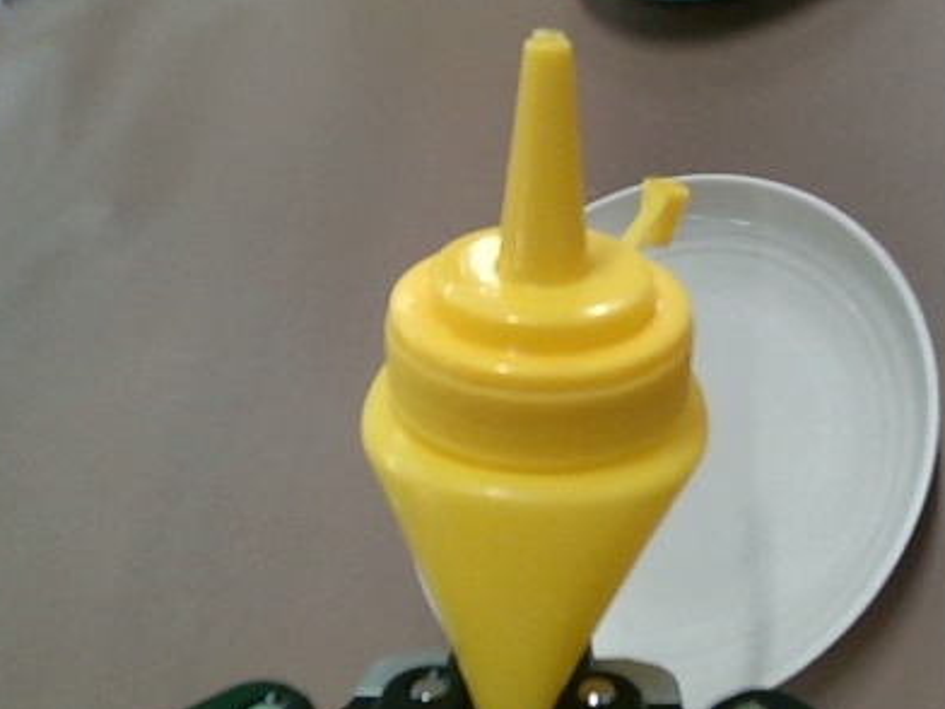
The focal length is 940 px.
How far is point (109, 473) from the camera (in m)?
0.485
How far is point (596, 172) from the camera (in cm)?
42.6
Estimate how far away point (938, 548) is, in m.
0.283
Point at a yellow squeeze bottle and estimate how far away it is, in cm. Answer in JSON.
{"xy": [533, 425], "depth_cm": 11.3}
